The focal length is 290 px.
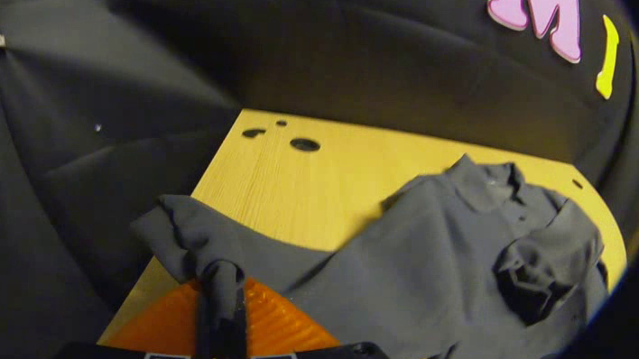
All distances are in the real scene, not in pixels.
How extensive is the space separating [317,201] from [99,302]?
655 millimetres

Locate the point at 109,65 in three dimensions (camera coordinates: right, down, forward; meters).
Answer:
(-0.371, -0.240, 0.384)

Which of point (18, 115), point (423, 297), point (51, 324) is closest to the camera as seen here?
point (423, 297)

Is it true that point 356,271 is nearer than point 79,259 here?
Yes

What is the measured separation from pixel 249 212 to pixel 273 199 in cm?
4.3

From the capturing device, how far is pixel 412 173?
498mm

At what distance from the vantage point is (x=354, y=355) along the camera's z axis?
7.6 centimetres

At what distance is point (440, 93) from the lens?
567mm

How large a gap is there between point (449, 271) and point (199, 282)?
9.80 inches

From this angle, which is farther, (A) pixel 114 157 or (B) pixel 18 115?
(A) pixel 114 157

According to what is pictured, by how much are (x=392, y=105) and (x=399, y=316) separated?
491mm

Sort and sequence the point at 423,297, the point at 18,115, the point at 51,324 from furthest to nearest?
the point at 51,324
the point at 18,115
the point at 423,297

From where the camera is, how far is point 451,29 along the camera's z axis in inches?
17.43

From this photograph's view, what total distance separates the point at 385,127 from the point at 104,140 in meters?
0.614

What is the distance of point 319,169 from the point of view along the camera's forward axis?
0.449 meters

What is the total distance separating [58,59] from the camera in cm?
30.0

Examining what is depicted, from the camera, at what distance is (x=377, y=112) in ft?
2.022

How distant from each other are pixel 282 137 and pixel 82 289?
2.044ft

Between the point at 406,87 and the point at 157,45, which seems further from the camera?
the point at 406,87

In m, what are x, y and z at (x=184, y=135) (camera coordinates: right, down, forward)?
(-0.285, -0.105, 0.558)

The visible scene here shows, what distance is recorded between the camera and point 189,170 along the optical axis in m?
0.597

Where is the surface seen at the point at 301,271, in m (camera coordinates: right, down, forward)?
(-0.011, 0.091, 0.244)

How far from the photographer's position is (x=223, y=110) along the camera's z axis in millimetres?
580
